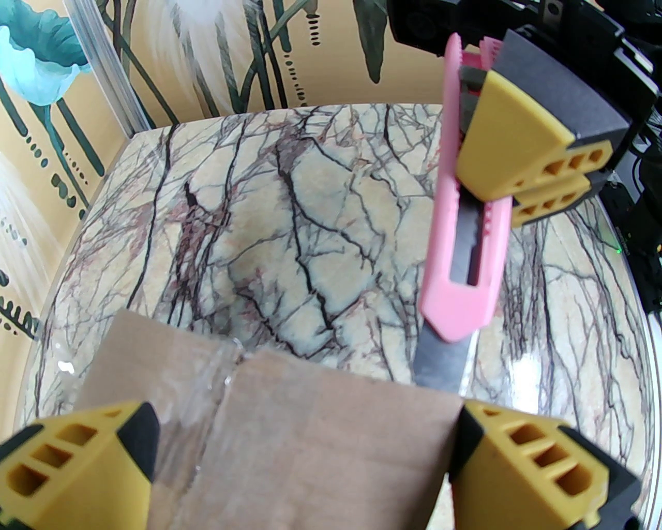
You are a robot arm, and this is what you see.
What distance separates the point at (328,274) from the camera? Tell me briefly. Somewhere near 0.313 m.
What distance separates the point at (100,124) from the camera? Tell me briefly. Somewhere near 0.478 m.
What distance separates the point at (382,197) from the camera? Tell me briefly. Somewhere near 0.356 m.
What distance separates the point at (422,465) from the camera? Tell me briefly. Somewhere near 0.072 m.
